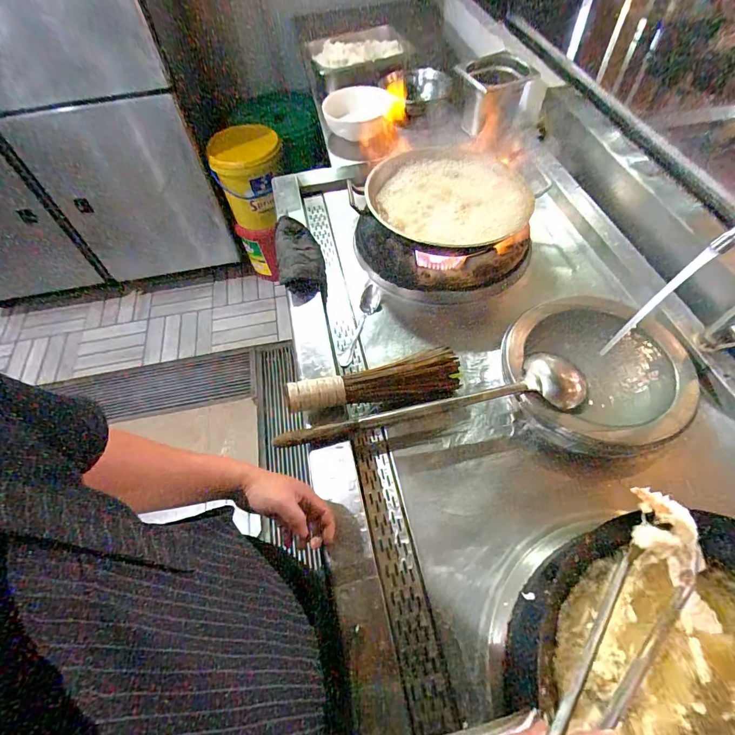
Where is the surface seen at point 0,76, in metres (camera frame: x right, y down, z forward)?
(-1.418, -1.125, 1.544)

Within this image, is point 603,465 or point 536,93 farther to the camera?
point 536,93

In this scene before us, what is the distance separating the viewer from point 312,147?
1629 millimetres

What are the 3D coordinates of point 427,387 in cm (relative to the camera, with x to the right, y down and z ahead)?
(10.4, 3.5, 69.2)

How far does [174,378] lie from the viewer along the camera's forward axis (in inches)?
71.18

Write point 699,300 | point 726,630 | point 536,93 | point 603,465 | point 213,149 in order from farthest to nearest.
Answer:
1. point 213,149
2. point 536,93
3. point 699,300
4. point 603,465
5. point 726,630

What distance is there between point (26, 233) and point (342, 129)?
1.625 m

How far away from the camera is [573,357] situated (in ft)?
2.299

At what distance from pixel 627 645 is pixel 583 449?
27.8 cm

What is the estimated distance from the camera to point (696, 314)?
71.5 centimetres

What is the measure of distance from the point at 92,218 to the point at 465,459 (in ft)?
7.274

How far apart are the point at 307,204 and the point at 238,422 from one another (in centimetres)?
91.4

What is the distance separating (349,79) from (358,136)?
499 mm

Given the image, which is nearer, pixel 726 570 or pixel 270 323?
pixel 726 570

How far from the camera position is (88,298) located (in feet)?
6.716

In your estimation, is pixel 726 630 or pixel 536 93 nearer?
pixel 726 630

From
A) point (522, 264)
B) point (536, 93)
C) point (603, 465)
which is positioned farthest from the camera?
point (536, 93)

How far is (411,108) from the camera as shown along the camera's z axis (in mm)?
1078

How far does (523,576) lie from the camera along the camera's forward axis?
56.0cm

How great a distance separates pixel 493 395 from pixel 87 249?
2.222 meters

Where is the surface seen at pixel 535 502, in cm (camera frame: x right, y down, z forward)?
(26.0, 21.0, 61.8)

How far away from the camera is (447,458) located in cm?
66.5

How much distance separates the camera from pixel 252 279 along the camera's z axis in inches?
78.74
